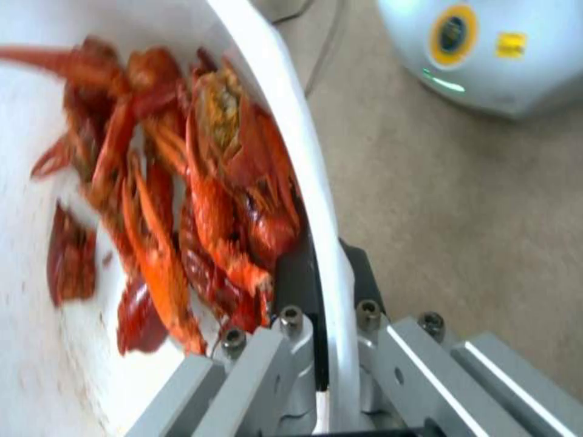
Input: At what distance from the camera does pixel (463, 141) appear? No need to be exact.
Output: 81 cm
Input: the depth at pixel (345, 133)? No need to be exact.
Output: 104 cm
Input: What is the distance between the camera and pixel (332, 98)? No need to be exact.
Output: 107 cm
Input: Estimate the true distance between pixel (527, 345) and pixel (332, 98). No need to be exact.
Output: 78 cm
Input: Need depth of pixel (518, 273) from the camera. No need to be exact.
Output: 73 cm
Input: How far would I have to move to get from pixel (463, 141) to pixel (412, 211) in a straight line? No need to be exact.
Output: 20 cm
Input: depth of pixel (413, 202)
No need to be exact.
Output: 90 cm
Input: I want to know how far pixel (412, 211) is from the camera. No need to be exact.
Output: 90 cm
